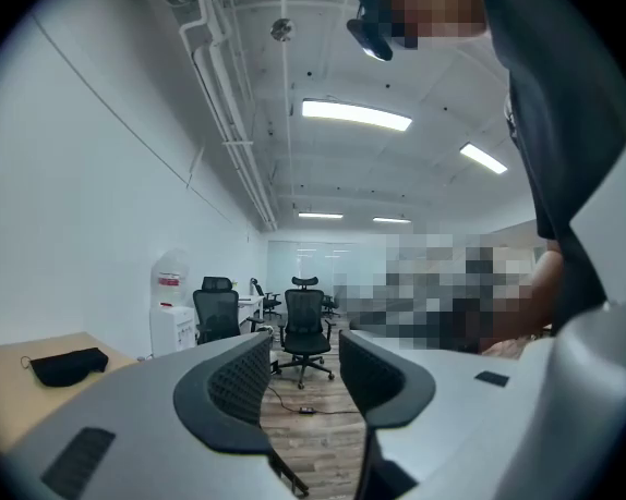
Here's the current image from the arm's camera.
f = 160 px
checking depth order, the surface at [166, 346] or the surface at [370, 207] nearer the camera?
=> the surface at [166, 346]
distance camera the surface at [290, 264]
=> approx. 5.50 m
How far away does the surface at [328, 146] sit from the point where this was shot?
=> approx. 3.20 m
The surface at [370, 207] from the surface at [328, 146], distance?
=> approx. 3.08 m
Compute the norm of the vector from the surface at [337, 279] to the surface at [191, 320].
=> approx. 4.67 m
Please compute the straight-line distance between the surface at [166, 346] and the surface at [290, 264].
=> approx. 4.57 m
